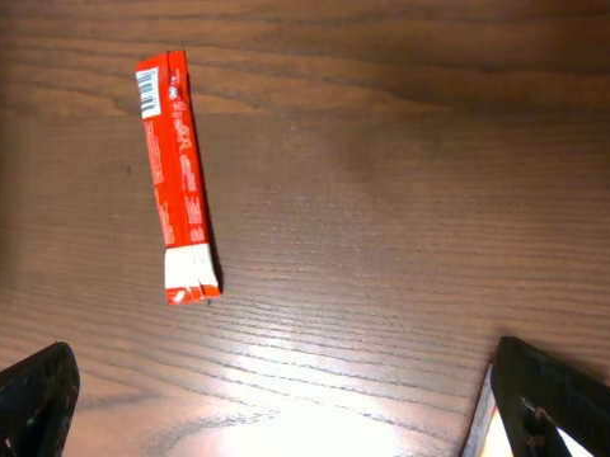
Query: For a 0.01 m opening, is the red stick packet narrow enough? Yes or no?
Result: no
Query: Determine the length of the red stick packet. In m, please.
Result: 0.156 m
